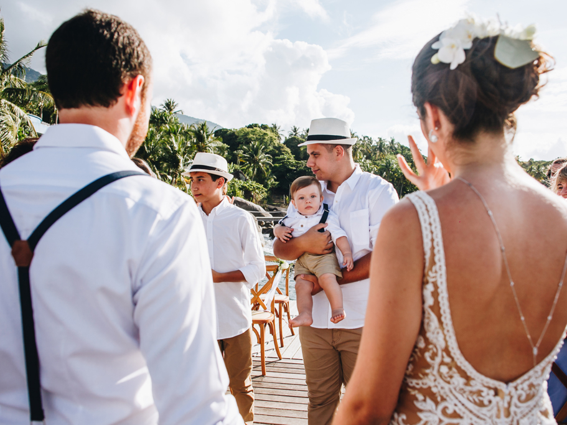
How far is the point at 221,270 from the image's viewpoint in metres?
3.33

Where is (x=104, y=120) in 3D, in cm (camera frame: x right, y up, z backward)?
(-52, 27, -108)

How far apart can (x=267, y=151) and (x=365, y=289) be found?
57.6 metres

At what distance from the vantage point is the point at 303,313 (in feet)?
8.71

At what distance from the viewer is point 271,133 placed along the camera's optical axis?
67326 mm

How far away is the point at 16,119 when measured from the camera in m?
17.6

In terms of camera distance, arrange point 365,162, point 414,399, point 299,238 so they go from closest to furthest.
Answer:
point 414,399 < point 299,238 < point 365,162

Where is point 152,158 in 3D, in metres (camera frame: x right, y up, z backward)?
(-10.48, 4.29, -29.48)

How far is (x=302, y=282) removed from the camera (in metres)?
2.79

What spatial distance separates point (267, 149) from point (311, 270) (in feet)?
189

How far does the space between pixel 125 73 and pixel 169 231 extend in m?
0.48

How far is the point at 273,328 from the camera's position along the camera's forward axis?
15.4 ft

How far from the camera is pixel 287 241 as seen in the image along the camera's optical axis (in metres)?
2.97

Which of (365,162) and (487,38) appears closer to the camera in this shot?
(487,38)

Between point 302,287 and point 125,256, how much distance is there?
1991mm

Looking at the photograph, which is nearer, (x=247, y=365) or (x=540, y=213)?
(x=540, y=213)

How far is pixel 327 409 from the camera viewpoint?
2614mm

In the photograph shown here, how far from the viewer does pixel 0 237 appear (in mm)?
925

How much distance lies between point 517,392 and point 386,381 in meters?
0.40

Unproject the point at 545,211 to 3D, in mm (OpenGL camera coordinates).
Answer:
(754, 2, -1052)

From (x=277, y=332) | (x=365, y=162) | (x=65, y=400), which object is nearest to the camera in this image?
(x=65, y=400)

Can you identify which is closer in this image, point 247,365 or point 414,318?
point 414,318

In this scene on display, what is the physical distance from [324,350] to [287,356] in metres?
2.44
